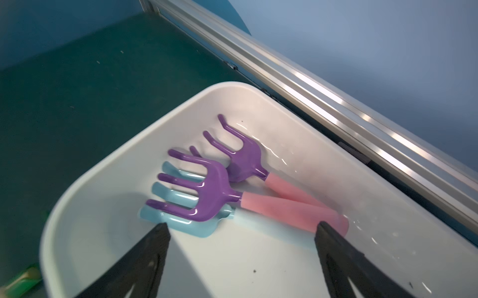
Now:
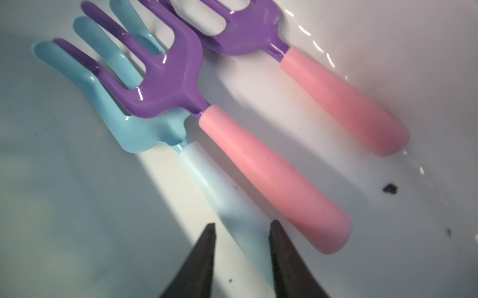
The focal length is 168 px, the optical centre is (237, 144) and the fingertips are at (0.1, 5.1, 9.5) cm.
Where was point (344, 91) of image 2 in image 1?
[306, 196]
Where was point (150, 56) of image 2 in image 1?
[196, 184]
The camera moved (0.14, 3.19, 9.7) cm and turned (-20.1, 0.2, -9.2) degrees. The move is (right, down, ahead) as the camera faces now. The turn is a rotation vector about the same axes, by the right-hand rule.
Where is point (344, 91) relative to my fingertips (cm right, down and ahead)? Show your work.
Match in image 1: (306, 196)
Lens distortion: small, but non-square pixels can throw off triangulation
Depth ≈ 11.7 cm
Right of the camera ≈ 7.5 cm
Down from the camera ≈ -3.4 cm
From the fingertips = (right, down, depth) - fingertips = (7.5, -3.4, 11.7) - (0.1, 5.1, 9.5) = (7.4, -8.5, 2.2) cm
If I closed now, would that point be between the fingertips? no
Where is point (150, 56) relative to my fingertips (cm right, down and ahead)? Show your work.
Match in image 1: (196, 184)
Lens distortion: small, but non-square pixels can throw off triangulation
Depth ≈ 11.8 cm
Right of the camera ≈ -6.2 cm
Down from the camera ≈ -5.8 cm
From the fingertips = (right, down, depth) - fingertips = (-6.2, -5.8, 11.8) - (0.1, 5.1, 9.5) = (-6.3, -10.9, 2.3) cm
If I closed now, would that point be between the fingertips? no
